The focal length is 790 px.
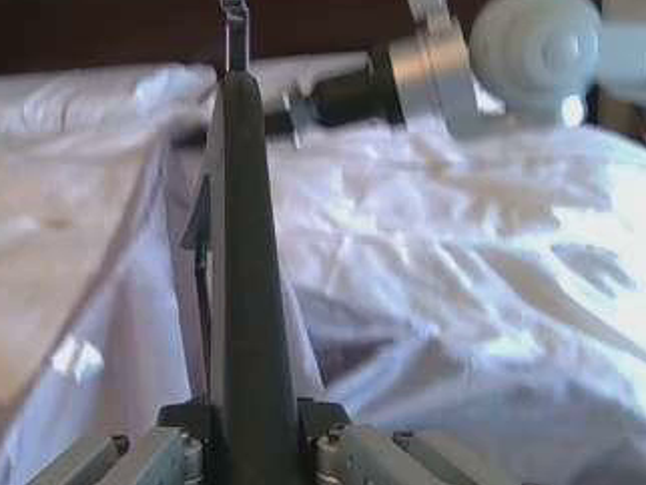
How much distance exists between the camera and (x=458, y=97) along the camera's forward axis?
61.5 centimetres

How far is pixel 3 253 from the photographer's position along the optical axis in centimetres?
107.0

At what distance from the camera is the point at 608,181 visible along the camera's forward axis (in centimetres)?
105.0

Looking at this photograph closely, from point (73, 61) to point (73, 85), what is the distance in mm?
249

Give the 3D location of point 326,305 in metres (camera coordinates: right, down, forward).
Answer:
(0.001, 0.070, 0.895)

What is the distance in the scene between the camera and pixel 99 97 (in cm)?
190.3

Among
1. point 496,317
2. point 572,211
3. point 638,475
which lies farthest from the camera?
point 572,211

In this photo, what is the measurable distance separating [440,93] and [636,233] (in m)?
0.453

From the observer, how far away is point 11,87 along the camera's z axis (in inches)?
83.46

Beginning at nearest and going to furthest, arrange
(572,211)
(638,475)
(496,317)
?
(638,475) → (496,317) → (572,211)

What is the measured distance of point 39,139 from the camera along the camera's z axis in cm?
149.7

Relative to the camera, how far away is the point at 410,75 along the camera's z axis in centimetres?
61.5

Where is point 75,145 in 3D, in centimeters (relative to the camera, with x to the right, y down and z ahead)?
(-45.6, -18.0, 141.0)

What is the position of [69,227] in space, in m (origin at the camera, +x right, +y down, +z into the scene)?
(-0.383, -0.023, 1.155)

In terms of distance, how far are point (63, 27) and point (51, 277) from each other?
1472mm

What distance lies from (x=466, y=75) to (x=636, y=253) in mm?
429

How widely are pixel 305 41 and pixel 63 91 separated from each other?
65.1cm

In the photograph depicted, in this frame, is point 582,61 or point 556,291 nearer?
point 582,61

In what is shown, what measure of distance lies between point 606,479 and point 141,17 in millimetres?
1914

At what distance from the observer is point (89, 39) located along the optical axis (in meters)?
2.228

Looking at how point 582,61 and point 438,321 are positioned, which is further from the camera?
point 438,321

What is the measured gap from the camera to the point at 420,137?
1.279 m
